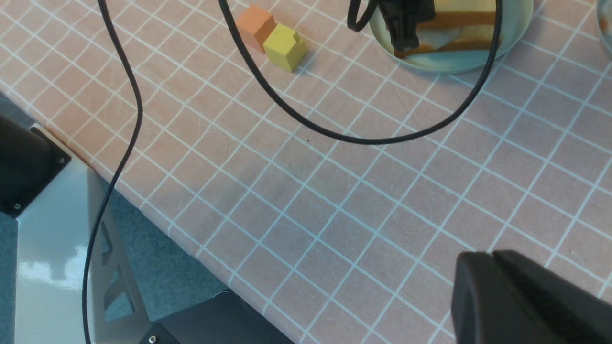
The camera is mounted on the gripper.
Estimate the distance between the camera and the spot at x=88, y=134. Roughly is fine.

562 mm

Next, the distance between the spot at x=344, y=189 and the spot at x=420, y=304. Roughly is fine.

139 mm

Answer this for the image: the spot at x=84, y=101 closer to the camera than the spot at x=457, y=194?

nope

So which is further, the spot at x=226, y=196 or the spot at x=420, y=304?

the spot at x=226, y=196

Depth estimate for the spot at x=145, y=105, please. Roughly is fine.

562 mm

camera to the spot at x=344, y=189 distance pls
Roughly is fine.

469 mm

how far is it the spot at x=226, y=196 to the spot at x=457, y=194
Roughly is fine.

251 mm

